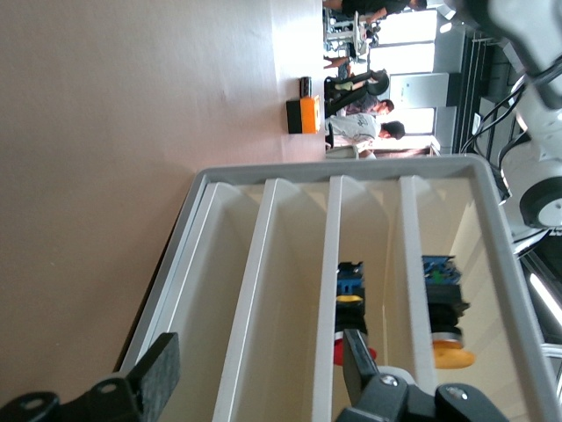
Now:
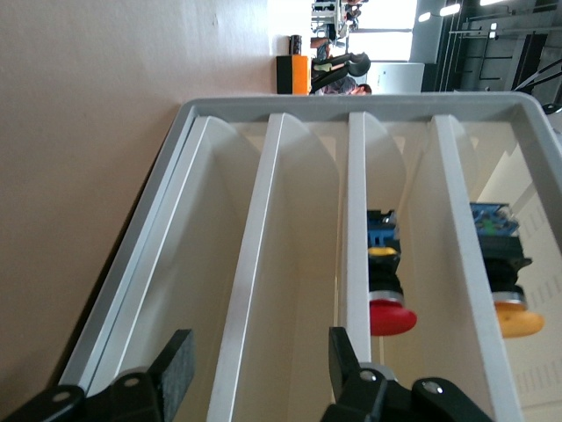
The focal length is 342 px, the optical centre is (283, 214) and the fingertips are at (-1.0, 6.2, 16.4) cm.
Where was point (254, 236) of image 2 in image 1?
[251, 277]
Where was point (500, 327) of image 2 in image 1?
[435, 361]
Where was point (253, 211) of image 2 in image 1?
[251, 259]
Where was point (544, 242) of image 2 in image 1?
[491, 287]
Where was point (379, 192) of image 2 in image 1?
[363, 238]
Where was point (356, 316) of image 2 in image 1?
[322, 353]
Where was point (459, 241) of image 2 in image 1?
[409, 290]
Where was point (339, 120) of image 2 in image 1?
[324, 180]
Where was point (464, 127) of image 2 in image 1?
[429, 183]
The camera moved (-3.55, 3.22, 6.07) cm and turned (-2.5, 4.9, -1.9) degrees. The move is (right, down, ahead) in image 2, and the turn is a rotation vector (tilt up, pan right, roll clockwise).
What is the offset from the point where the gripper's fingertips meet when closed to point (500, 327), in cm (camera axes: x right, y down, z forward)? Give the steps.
Same point in image 1: (435, 361)
Lens distortion: small
With the camera's turn undone = (435, 361) rotated by (2.5, -4.9, 1.9) degrees = (394, 343)
Disparity in x = 394 − 500 = -106 px
Pixels from centre = 394 − 283 = 111 px
Depth = (focal length × move right − pixels from centre × move ahead) / disparity = (342 × (-3.55) − 111 × 6.07) / (-106) = (-1214.1 − 673.77) / (-106) = -1887.87 / (-106) = 17.8 cm
Right of the camera ≈ 11.5 cm
Down from the camera ≈ 5.9 cm
From the fingertips = (right, down, depth) − fingertips = (11.5, 5.9, 17.8) − (-1.0, 6.2, 16.4) = (12.5, -0.3, 1.4) cm
Is that point where the fingertips would close? no
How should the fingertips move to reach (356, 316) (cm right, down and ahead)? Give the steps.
Same point in image 1: (322, 353)
Lens distortion: small
With the camera's turn undone = (322, 353) rotated by (2.5, -4.9, 1.9) degrees = (288, 336)
Disparity in x = 288 − 356 = -68 px
Pixels from centre = 288 − 283 = 5 px
Depth = (focal length × move right − pixels from centre × move ahead) / disparity = (342 × (-3.55) − 5 × 6.07) / (-68) = (-1214.1 − 30.35) / (-68) = -1244.45 / (-68) = 18.3 cm
Right of the camera = (x − centre x) × depth / focal length = (356 − 283) × 18.3 / 342 = 3.9 cm
Down from the camera = (y − centre y) × depth / focal length = (316 − 214) × 18.3 / 342 = 5.5 cm
From the fingertips = (right, down, depth) − fingertips = (3.9, 5.5, 18.3) − (-1.0, 6.2, 16.4) = (4.9, -0.7, 1.9) cm
Is that point where the fingertips would close? no
